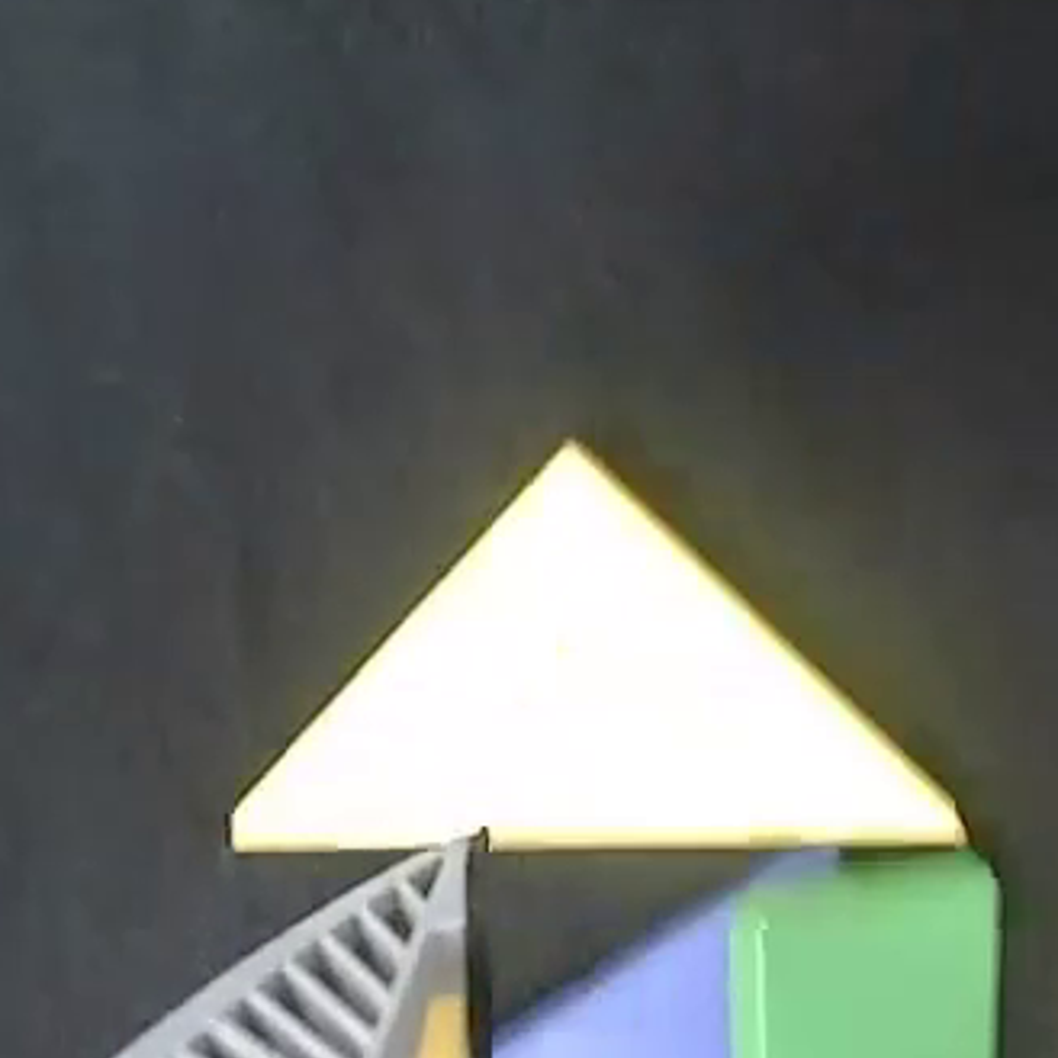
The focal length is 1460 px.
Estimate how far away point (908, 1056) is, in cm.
18.3
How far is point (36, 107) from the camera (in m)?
0.168
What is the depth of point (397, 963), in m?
0.108
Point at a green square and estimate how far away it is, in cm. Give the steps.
Position in the image: (869, 963)
Edges: (735, 1023), (995, 1015)
Apparent size = sqrt((995 - 735)^2 + (1023 - 1015)^2) = 260 px
True size: about 3.3 cm
Distance = focal length * true size / apparent size = 1460 * 3.3 / 260 = 18.5 cm
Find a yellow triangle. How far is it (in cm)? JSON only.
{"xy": [577, 696], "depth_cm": 18.2}
